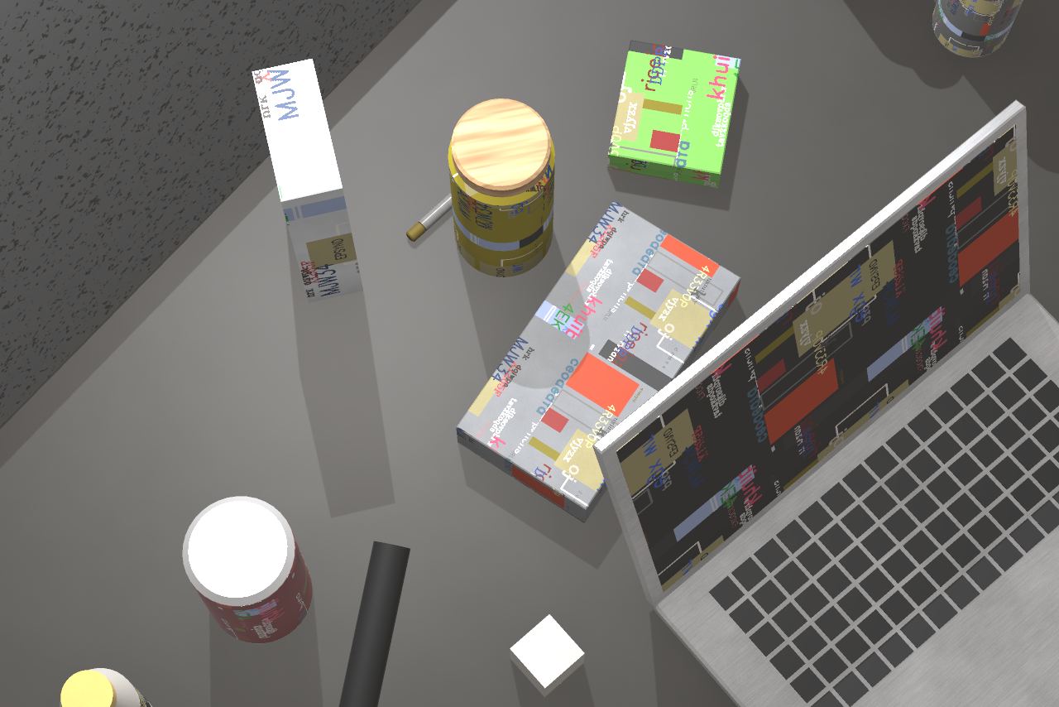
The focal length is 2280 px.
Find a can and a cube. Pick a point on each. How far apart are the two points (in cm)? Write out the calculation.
Can: pixel (247, 569), depth ≈ 132.7 cm
Cube: pixel (547, 655), depth ≈ 140.2 cm
Offset in the image plane ≈ 18.5 cm
Depth offset = 140.2 − 132.7 = 7.5 cm
Distance = √(offset in the image plane² + depth offset²) = √(18.5² + 7.5²) = 20.0 cm
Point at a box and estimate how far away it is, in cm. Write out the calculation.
Position in the image: (596, 356)
Edge pixels: (517, 480), (678, 239)
Span in the image = √((678 − 517)² + (480 − 239)²) = 290 px
Real span ≈ 19.0 cm
Distance = focal length × real span / span in the image = 2280 × 19.0 / 290 = 149.4 cm
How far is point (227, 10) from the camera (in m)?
1.957
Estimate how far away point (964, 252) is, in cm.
139.9
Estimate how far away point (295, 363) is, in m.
1.495
